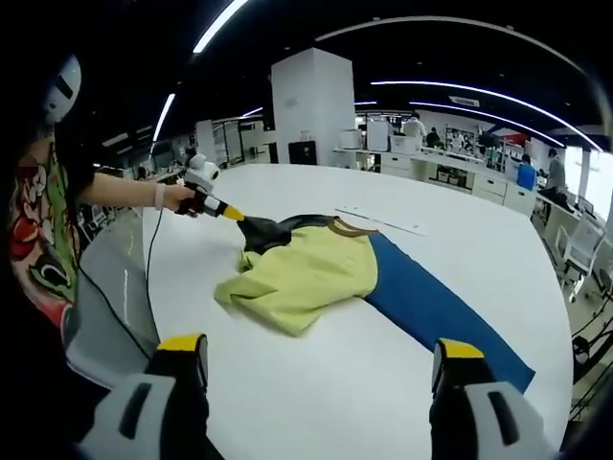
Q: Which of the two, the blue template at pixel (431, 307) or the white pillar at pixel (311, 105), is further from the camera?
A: the white pillar
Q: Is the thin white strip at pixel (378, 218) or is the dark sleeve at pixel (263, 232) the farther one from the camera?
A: the thin white strip
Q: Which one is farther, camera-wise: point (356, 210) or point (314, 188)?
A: point (314, 188)
